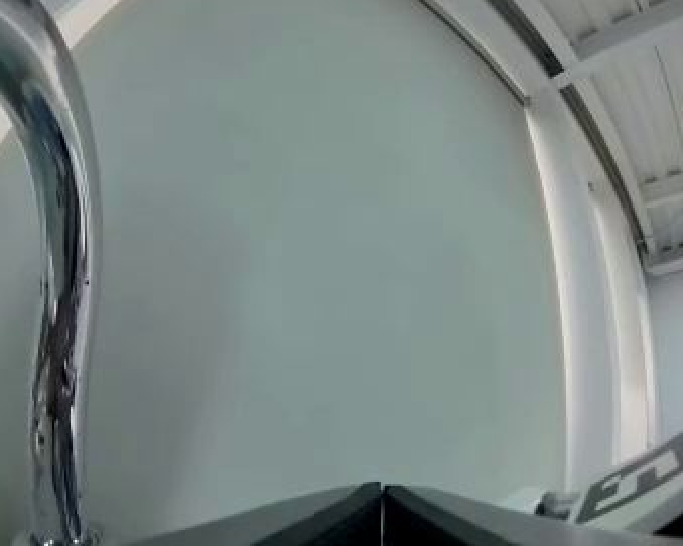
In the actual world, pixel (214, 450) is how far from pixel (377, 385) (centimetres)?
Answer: 25.3
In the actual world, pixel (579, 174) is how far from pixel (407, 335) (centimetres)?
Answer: 129.8
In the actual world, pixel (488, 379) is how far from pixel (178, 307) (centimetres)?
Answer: 63.4
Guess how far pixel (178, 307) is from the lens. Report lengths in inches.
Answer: 13.2
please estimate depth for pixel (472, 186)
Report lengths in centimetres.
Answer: 81.9
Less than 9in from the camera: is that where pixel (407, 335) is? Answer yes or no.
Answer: No
